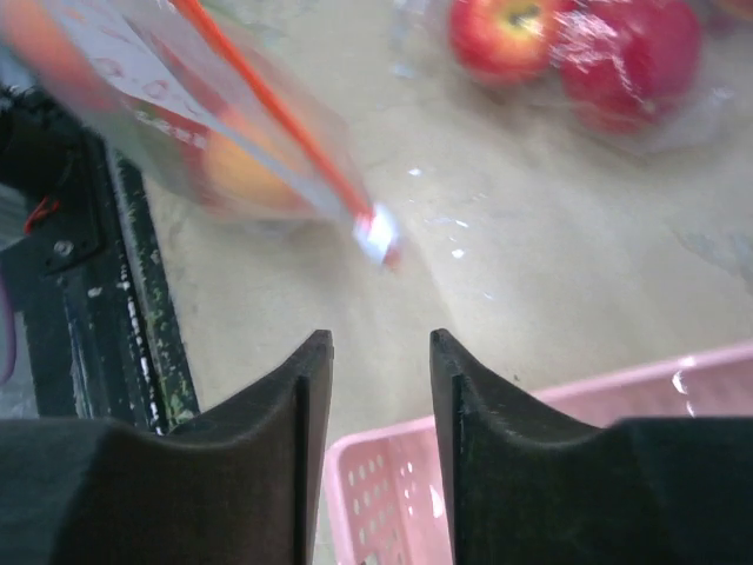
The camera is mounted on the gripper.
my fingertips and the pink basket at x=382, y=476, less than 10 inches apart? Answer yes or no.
yes
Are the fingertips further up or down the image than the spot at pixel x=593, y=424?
up
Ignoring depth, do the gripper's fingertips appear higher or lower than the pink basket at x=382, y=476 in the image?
higher
